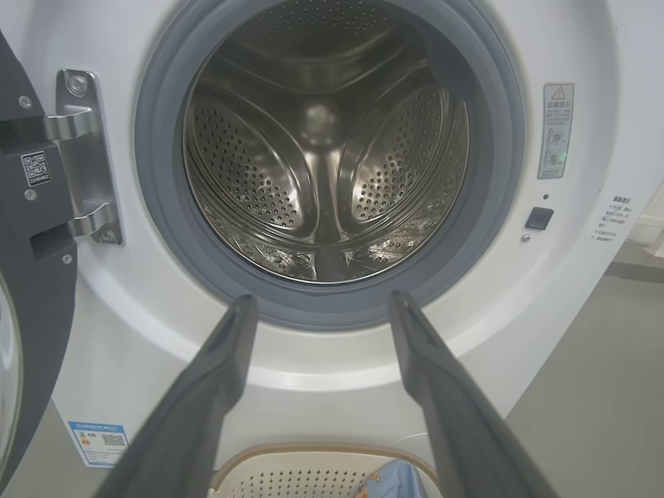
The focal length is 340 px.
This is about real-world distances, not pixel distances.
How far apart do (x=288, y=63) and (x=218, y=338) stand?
1.832 feet

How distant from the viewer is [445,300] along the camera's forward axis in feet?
1.244

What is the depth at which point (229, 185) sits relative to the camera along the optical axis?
2.143 feet

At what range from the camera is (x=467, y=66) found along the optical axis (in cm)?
26.9

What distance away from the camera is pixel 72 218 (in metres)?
0.253

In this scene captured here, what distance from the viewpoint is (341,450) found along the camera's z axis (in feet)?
1.417

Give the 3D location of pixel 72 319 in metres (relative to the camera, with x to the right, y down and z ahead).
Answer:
(-0.214, 0.059, 0.273)

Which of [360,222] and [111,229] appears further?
[360,222]

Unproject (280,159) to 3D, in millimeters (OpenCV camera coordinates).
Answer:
(-95, -164, 639)

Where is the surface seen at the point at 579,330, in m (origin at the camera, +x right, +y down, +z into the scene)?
(0.728, 0.242, 0.973)

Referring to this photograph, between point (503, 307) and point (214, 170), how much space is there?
53.1 centimetres

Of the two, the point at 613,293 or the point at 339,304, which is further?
the point at 613,293

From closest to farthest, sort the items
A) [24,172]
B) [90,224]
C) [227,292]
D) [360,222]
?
[24,172], [90,224], [227,292], [360,222]

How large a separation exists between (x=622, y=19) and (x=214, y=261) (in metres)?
0.385

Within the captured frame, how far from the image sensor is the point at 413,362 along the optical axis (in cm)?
7.8

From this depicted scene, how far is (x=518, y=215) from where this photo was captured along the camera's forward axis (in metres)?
0.334

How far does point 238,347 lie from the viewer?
82 millimetres

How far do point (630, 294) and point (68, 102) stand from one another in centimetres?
163.2

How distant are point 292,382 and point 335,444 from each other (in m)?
0.111

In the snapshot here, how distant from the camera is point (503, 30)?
0.256m

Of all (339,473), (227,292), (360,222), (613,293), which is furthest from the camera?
(613,293)

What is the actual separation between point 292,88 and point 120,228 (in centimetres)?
38.7

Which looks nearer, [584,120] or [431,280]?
[584,120]
